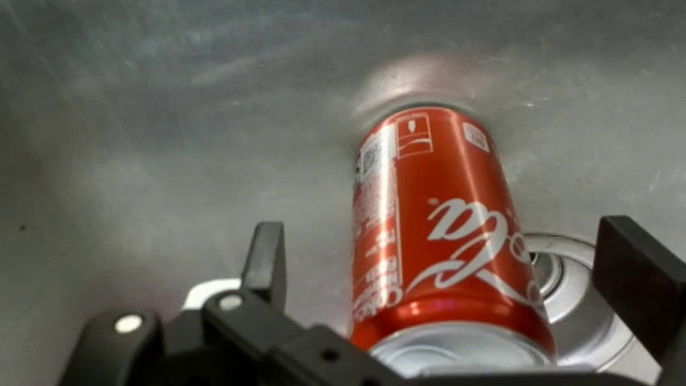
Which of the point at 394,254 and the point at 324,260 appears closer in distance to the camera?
the point at 394,254

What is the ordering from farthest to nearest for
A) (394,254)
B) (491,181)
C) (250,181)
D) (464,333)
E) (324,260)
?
(324,260) → (250,181) → (491,181) → (394,254) → (464,333)

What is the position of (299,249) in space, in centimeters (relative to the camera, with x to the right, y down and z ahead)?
(-1.9, 2.5, 25.4)

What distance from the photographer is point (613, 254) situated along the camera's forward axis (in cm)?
15.1

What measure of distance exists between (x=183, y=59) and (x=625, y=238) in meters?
0.150

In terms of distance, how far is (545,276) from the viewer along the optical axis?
258 millimetres

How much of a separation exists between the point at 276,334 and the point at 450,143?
0.343ft

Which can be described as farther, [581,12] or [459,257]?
[581,12]

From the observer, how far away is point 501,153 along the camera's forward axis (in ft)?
0.726

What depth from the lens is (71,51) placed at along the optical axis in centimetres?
19.5

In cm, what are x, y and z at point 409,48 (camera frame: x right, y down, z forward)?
(2.2, -4.9, 19.7)

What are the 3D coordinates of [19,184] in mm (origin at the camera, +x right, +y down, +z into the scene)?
(-106, -3, 188)

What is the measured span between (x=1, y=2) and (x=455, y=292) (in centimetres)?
16.1

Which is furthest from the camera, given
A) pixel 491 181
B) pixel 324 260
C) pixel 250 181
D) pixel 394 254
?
pixel 324 260

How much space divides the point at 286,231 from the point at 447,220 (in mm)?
107

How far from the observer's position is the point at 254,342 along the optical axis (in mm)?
99

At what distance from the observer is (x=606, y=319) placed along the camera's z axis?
27.0 centimetres

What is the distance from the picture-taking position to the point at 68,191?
0.692 ft

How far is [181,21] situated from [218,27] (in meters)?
0.012

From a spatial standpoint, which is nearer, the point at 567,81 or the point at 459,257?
the point at 459,257

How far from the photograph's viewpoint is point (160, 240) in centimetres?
24.7

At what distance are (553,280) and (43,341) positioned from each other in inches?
8.04

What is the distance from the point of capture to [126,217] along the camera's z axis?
0.235 m
